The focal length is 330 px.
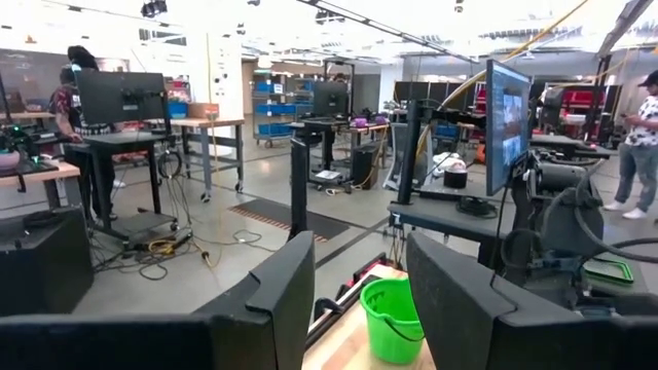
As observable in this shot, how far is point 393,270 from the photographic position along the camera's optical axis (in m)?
1.07

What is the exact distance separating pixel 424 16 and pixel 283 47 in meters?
2.31

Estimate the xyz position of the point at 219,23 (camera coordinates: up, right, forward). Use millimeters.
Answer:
(2617, -1783, 5242)

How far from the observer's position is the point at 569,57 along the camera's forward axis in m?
4.73

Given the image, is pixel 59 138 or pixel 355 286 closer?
pixel 355 286

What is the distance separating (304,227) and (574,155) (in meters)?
2.85

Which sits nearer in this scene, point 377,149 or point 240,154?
point 240,154

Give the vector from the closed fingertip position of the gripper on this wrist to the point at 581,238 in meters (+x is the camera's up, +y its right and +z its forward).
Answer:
(-0.042, 0.290, 0.286)

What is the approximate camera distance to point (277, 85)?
575.5 cm

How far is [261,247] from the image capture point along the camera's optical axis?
309.8cm

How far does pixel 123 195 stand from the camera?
3.95 metres

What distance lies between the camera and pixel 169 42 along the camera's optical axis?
504.2 cm

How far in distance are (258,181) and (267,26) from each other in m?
2.58

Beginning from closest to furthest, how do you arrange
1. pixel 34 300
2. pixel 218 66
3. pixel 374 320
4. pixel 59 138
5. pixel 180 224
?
1. pixel 374 320
2. pixel 34 300
3. pixel 59 138
4. pixel 180 224
5. pixel 218 66

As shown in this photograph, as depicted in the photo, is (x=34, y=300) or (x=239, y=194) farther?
(x=239, y=194)

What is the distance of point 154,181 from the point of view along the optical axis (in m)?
3.30

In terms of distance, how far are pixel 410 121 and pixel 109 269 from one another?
2.68m

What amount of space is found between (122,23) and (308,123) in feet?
9.98

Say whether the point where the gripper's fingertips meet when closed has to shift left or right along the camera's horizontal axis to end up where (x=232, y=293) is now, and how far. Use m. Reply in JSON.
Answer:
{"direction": "left", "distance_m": 0.030}

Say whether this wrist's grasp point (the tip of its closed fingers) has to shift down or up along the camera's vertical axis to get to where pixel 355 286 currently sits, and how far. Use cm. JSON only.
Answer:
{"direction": "down", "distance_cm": 27.4}

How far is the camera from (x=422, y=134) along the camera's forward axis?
1274 mm

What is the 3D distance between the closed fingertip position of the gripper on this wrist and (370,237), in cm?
334.2

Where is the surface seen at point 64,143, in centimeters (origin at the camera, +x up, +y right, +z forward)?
(37.6, -224.7, 276.3)

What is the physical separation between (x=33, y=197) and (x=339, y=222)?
8.984 feet

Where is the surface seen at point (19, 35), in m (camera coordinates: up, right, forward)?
(1.812, -3.711, 3.922)

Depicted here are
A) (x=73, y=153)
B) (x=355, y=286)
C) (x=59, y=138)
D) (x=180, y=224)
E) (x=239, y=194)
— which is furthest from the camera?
(x=239, y=194)

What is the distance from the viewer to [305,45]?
5540mm
